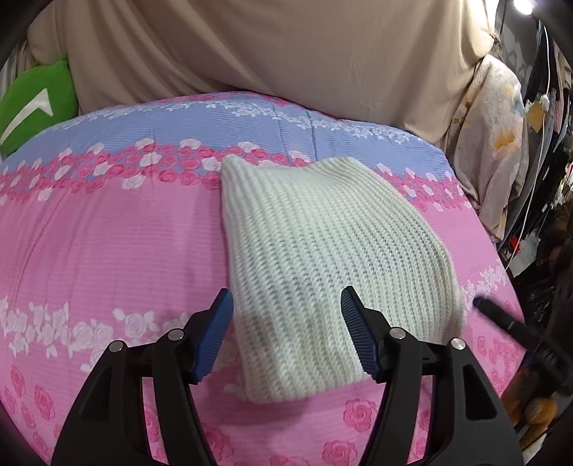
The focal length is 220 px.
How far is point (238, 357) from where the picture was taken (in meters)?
0.161

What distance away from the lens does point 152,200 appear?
0.240 metres

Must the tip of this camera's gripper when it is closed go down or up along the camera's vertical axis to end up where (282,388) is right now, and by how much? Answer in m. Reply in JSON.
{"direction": "down", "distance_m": 0.064}

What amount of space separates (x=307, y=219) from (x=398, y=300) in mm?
98

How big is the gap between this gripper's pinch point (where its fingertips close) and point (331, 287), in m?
0.035

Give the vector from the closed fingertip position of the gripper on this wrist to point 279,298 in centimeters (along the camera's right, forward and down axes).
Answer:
(-0.4, 1.2, 0.9)

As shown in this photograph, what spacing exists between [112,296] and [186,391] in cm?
17.6

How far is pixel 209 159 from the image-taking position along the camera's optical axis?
313 mm

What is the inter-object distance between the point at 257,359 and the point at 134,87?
679 mm

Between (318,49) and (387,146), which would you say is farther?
(387,146)

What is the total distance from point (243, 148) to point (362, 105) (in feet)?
1.327

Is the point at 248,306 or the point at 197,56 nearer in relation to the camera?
the point at 248,306

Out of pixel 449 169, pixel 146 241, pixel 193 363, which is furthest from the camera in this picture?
pixel 449 169

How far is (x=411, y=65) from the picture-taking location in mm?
405

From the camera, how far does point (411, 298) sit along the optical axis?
0.147m

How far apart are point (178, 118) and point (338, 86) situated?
40.4 cm

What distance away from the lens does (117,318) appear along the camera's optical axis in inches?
5.76

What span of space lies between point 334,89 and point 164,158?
45.2 centimetres

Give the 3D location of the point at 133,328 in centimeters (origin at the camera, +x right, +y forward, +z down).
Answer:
(-13.6, 14.8, 8.6)

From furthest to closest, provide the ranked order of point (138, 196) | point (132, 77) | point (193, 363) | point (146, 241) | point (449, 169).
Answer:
1. point (449, 169)
2. point (132, 77)
3. point (138, 196)
4. point (146, 241)
5. point (193, 363)

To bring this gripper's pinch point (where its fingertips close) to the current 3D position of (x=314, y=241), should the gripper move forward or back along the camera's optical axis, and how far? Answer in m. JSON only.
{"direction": "forward", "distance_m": 0.036}

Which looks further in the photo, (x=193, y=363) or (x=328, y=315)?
(x=328, y=315)

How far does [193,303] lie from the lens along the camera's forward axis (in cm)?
18.2

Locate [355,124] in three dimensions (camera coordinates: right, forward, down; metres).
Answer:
(0.190, 0.531, -0.296)

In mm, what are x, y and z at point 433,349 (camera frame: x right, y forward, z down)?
(58, 63, 46)

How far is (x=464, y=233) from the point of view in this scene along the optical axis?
37.9cm

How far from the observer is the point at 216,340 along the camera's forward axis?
0.083 metres
